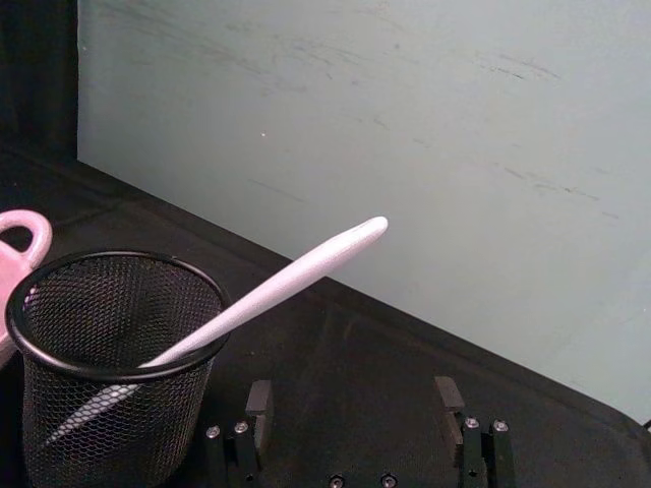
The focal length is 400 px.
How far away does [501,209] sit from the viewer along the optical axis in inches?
26.05

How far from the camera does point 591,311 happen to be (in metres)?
0.68

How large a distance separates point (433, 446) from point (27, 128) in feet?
3.06

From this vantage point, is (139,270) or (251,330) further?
(251,330)

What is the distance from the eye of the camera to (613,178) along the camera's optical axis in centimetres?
59.6

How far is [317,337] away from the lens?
35.6 centimetres

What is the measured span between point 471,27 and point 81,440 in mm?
660

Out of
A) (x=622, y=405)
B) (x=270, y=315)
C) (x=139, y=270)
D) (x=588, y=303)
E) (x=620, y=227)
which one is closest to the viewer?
(x=139, y=270)

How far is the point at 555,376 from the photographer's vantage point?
2.423 ft

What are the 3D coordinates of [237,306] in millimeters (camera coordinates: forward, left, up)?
(156, 34, -24)

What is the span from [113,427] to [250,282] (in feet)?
0.76

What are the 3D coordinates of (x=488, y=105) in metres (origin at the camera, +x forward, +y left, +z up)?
(0.613, -0.252, 0.215)

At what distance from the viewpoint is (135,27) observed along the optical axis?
0.74 meters

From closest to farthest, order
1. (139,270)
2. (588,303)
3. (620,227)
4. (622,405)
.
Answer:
1. (139,270)
2. (620,227)
3. (588,303)
4. (622,405)

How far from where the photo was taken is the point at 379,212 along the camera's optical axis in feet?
2.39

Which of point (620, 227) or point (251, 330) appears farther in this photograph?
point (620, 227)

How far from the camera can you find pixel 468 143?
2.104 ft

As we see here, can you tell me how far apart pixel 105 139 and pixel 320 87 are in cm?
50.0

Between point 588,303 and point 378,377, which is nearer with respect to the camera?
point 378,377

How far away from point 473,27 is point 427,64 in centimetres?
7.9

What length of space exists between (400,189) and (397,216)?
4.9cm

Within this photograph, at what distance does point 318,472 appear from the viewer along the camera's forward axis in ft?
0.83

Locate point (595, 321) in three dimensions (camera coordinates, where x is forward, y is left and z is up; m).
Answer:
(0.680, -0.464, -0.132)
